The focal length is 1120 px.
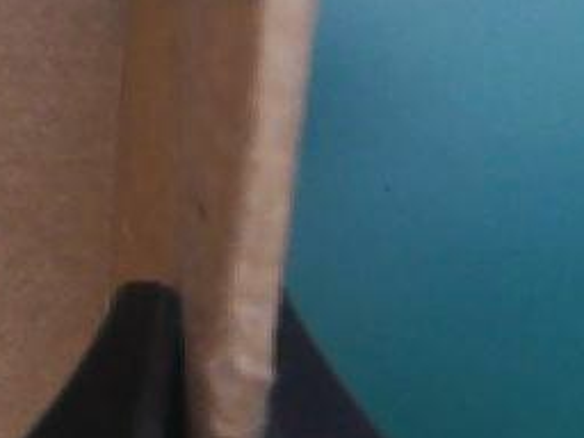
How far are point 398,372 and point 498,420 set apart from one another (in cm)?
2.1

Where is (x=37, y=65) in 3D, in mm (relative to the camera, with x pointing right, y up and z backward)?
(-40, 24, -173)

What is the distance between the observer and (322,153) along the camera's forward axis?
198 millimetres

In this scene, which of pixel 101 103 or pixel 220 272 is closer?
pixel 220 272

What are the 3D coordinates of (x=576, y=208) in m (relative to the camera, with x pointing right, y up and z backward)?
(0.050, 0.002, -0.208)

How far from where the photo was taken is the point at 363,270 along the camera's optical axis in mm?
206

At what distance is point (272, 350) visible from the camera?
10.1cm

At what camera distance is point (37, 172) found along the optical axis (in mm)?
179

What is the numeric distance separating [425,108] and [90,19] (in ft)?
0.20

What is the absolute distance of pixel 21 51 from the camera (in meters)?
0.17

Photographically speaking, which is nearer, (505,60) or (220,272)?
(220,272)

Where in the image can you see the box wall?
[229, 7]

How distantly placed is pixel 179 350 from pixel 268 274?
0.01 meters

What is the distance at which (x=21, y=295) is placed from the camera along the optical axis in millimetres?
185

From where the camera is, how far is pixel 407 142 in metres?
0.20

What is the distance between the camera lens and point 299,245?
0.20 metres

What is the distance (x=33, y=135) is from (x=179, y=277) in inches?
2.60
